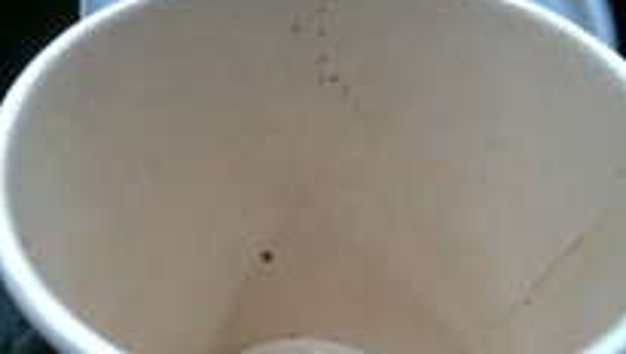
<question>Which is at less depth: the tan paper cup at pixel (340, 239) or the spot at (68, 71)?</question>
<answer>The spot at (68, 71)</answer>
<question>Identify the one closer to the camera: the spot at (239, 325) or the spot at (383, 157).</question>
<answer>The spot at (383, 157)</answer>
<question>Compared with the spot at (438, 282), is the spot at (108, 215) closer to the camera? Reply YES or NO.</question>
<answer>YES</answer>
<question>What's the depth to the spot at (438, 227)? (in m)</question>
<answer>About 0.111 m</answer>
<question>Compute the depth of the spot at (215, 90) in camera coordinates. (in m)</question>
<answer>About 0.096 m</answer>
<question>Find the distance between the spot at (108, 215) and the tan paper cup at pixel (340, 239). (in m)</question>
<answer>About 0.056 m</answer>
